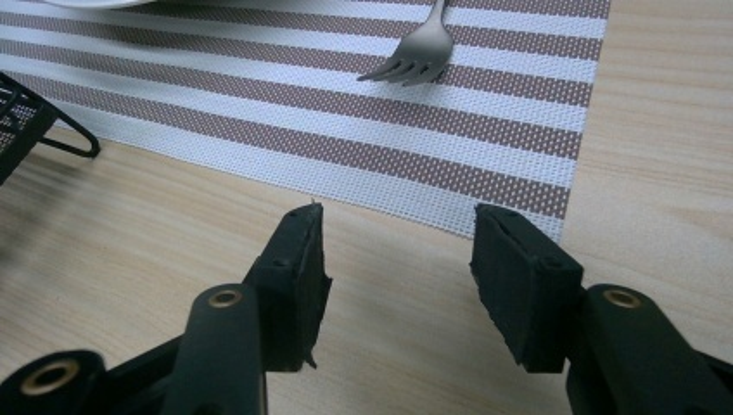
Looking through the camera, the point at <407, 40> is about 162 mm away.
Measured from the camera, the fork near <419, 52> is 156 mm away.
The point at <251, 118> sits 165 mm from the camera.
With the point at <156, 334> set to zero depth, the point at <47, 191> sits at 43 mm.
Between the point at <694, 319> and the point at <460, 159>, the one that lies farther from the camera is the point at <460, 159>.
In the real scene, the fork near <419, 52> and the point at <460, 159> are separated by 53 mm, point to point.
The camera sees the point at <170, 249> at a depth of 145 mm.
